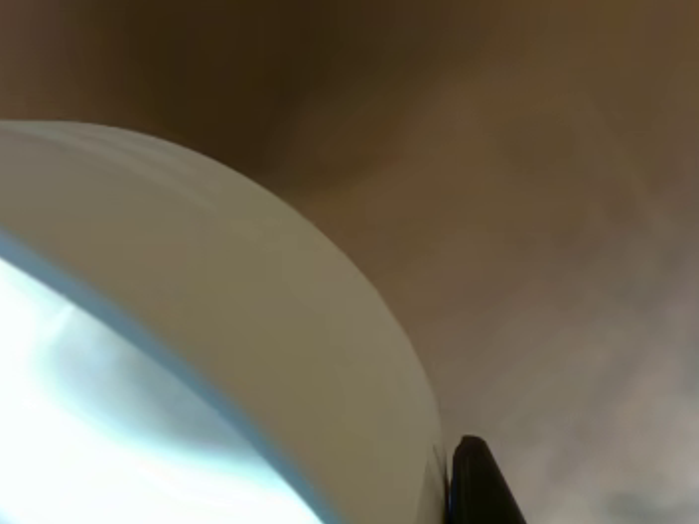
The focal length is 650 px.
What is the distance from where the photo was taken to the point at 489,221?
0.212 metres

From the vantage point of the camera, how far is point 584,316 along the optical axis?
207 millimetres

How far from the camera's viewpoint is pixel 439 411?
227 mm

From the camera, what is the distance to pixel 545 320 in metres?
0.212

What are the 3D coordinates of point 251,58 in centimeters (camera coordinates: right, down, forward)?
(-3.3, -7.0, 22.7)

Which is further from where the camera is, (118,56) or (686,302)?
(118,56)

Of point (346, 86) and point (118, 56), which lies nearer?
point (346, 86)

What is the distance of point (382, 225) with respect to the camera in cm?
22.3

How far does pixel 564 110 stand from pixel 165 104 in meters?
0.140

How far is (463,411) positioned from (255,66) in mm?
140

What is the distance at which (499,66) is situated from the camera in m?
0.203

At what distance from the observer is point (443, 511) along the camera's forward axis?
75 millimetres

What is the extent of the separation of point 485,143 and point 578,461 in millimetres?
114

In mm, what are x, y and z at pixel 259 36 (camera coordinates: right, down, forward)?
(-30, -77, 225)

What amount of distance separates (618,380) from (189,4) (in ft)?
0.641

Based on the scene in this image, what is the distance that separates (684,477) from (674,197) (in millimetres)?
95

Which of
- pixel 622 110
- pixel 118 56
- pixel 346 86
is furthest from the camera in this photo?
pixel 118 56

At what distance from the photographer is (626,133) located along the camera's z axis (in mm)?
195

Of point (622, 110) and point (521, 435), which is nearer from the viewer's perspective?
point (622, 110)

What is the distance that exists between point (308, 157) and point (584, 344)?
114 millimetres

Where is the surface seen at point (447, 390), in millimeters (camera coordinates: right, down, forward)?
(35, 45, 225)

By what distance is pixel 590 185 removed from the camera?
0.657 ft

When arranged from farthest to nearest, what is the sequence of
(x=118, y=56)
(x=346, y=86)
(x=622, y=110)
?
(x=118, y=56)
(x=346, y=86)
(x=622, y=110)
